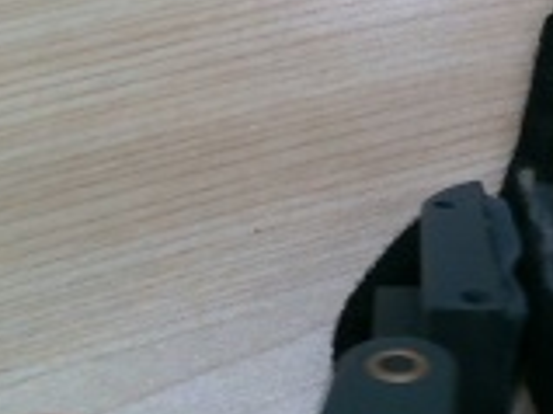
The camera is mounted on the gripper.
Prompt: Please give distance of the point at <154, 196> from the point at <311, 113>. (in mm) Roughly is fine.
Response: 29 millimeters.

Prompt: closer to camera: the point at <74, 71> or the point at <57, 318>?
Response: The point at <57, 318>.

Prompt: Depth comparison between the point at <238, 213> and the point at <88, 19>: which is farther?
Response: The point at <88, 19>.

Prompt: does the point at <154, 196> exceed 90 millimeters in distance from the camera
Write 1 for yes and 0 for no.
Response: 1

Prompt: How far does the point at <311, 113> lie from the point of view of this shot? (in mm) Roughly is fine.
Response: 132 millimeters.

